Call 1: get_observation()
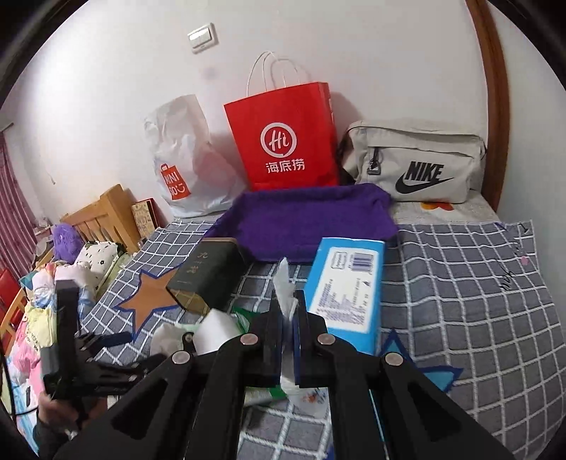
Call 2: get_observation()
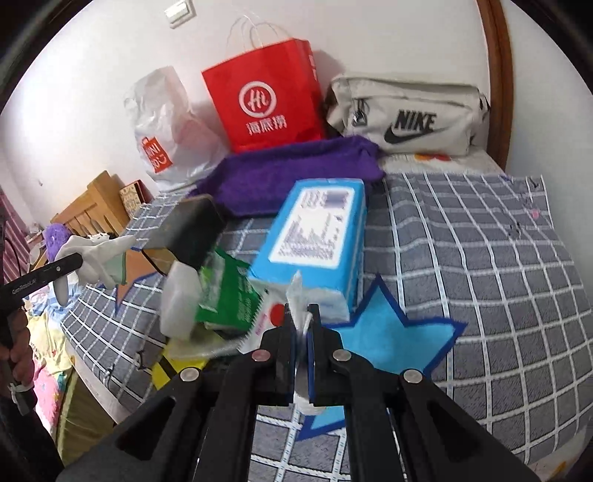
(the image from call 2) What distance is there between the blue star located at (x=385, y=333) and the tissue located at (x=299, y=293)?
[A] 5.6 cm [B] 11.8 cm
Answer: B
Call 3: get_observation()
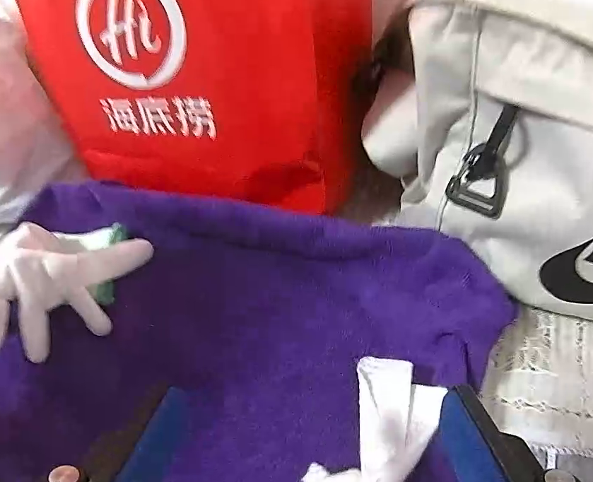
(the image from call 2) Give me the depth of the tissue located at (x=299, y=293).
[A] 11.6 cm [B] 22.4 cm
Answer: A
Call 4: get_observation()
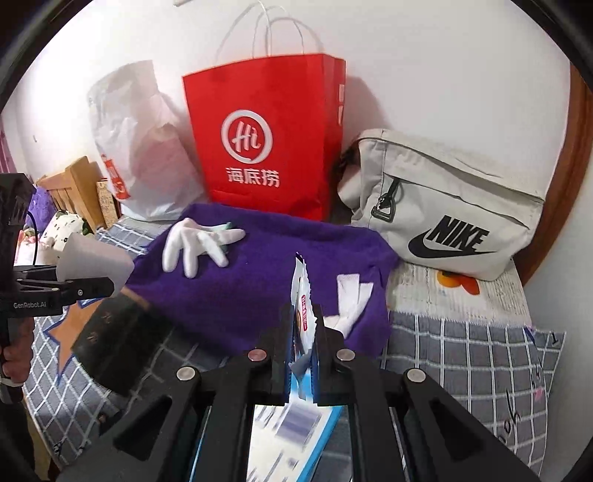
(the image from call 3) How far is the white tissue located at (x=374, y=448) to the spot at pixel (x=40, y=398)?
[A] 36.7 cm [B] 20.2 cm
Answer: B
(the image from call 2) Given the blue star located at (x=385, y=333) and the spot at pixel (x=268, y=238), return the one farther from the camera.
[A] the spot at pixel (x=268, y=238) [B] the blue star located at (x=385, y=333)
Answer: A
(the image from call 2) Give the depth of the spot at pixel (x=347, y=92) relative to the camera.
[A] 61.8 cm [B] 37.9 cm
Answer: B
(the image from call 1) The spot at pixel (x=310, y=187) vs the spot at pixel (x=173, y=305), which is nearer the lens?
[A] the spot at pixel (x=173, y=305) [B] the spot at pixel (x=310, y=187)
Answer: A
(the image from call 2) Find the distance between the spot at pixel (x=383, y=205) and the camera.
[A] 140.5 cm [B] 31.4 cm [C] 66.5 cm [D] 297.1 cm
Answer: B
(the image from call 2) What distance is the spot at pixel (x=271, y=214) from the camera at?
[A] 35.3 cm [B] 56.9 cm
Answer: A
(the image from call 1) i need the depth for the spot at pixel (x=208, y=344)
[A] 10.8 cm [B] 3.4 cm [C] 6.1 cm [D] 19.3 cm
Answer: D
